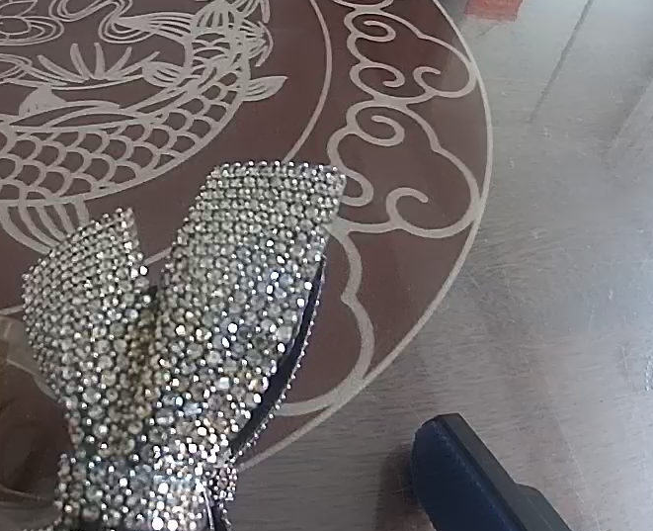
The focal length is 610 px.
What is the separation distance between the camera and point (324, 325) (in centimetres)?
13.9

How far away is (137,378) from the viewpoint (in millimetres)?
73

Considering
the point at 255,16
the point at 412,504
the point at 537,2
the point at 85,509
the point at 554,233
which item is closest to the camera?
the point at 85,509

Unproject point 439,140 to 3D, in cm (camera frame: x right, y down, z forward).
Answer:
(3.6, -3.7, 18.5)

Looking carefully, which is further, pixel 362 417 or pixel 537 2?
pixel 537 2

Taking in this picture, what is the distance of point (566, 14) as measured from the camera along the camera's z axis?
0.264 m

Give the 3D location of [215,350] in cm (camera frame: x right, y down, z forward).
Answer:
(-1.4, 1.1, 7.7)

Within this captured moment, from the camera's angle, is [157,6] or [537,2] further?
[537,2]

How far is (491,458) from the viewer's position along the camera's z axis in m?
0.104

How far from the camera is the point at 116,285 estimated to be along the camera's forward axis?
0.080 meters

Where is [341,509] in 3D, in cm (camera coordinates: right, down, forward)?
(0.5, 4.9, 11.7)

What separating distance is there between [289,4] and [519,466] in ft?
0.563

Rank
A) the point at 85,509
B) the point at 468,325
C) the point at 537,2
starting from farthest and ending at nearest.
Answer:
the point at 537,2, the point at 468,325, the point at 85,509

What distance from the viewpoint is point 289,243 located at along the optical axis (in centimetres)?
8.7

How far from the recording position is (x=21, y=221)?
135 millimetres

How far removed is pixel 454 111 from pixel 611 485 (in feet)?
0.404

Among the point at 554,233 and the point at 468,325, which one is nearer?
the point at 468,325

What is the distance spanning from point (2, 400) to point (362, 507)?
0.077 metres

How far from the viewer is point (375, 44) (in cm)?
20.8

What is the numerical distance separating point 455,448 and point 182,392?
0.057 metres

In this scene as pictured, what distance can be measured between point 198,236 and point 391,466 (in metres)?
0.069

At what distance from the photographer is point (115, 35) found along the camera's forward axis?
0.183 meters

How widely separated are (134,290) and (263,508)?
0.187ft
